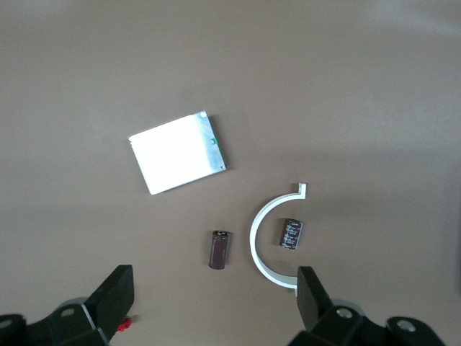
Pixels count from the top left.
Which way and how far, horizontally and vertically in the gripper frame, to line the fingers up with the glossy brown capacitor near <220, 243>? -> Left by 0.012 m, then down by 0.079 m.
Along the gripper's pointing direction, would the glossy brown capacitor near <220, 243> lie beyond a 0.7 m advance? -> No.
